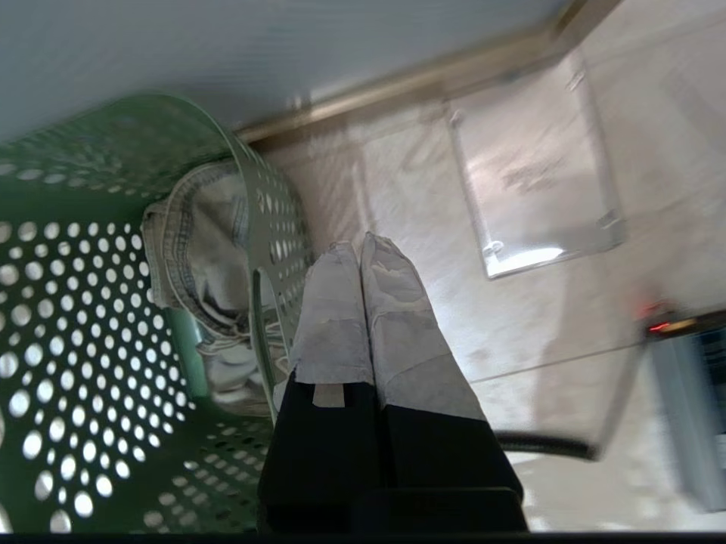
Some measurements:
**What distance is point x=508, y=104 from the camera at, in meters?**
0.638 m or so.

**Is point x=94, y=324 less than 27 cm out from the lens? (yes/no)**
no

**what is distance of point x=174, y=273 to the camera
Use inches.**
Looks like 23.7 in.

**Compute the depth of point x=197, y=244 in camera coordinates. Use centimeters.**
It's about 60.9 cm away.

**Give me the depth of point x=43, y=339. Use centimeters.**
The camera is 47.5 cm from point x=43, y=339.

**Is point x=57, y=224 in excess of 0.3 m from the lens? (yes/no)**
yes

